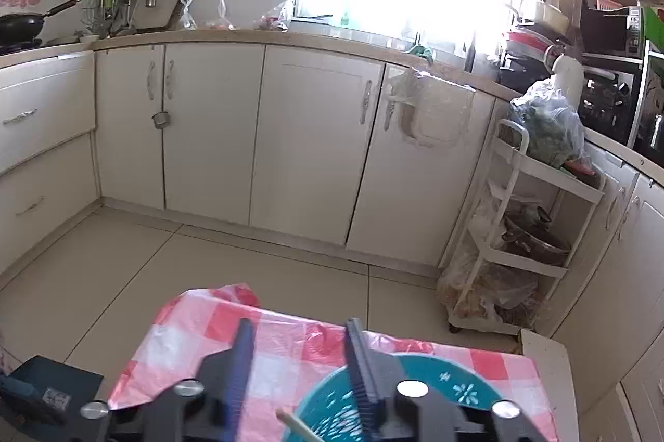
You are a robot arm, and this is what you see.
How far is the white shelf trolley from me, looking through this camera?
~76.3 cm.
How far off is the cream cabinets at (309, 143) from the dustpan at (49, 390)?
~105.5 cm.
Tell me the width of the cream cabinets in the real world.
~36.2 cm.
